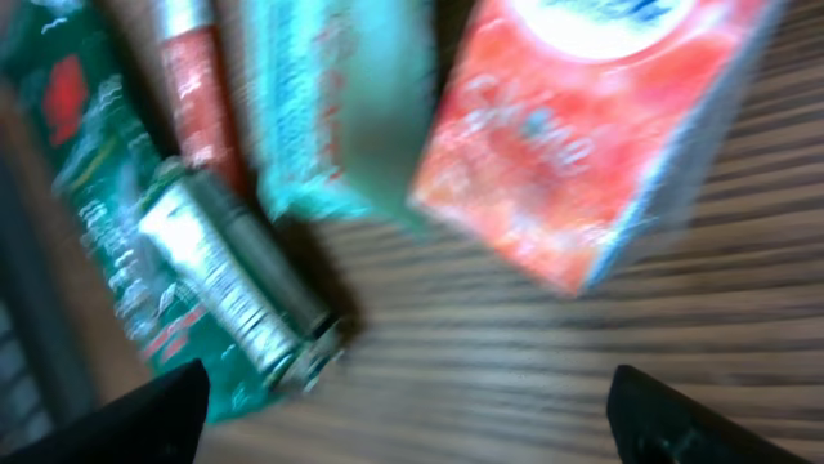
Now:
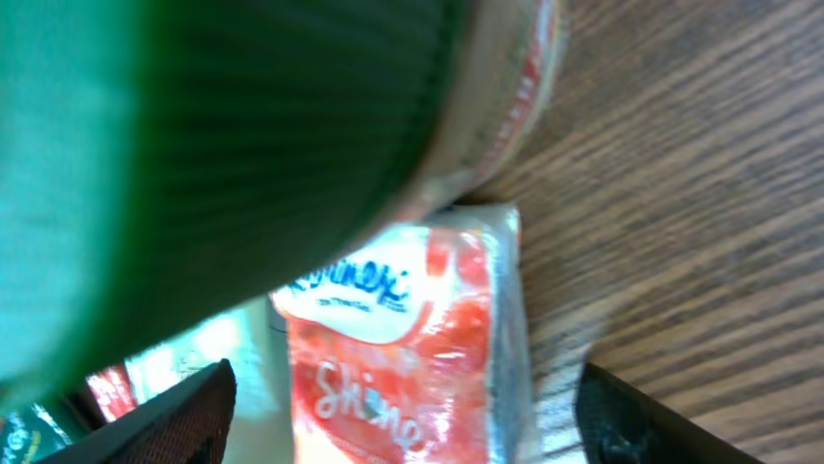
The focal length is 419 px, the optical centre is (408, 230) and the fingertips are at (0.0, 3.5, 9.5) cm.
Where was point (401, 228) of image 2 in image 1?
out of view
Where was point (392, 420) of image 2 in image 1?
[556, 138]
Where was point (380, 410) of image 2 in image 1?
[544, 128]
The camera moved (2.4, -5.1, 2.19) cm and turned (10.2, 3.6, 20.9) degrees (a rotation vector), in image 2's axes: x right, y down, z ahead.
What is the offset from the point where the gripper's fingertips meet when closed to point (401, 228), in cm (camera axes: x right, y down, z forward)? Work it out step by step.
Match in image 1: out of view, so can't triangulate
Depth ≈ 8.0 cm
Right of the camera = (x - centre x) · depth / focal length = (401 - 408) · 8.0 / 419 = -0.1 cm
Down from the camera = (y - centre y) · depth / focal length = (228 - 230) · 8.0 / 419 = 0.0 cm
From the fingertips = (right, down, depth) - fingertips = (-0.1, 0.0, 8.0) - (0.0, 3.5, 9.5) = (-0.1, -3.5, -1.5) cm
Between the fingers? no
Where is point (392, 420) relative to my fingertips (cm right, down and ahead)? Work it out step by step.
Match in image 1: (556, 138)
Lens distortion: small
Corrected for the turn = (556, 138) rotated by (-10.2, -3.6, -20.9) degrees = (496, 174)
Disparity in y = 174 - 420 = -246 px
Pixels from centre = 174 - 230 = -56 px
Depth = (focal length · move down - pixels from centre · move ahead) / disparity = (419 · (-5.1) - (-56) · 2.19) / (-246) = (-2136.9 - (-122.64)) / (-246) = -2014.26 / (-246) = 8.2 cm
Right of the camera = (x - centre x) · depth / focal length = (392 - 408) · 8.2 / 419 = -0.3 cm
Down from the camera = (y - centre y) · depth / focal length = (420 - 230) · 8.2 / 419 = 3.7 cm
From the fingertips = (right, down, depth) - fingertips = (-0.3, 3.7, 8.2) - (0.0, 3.5, 9.5) = (-0.3, 0.2, -1.3) cm
Between the fingers? yes
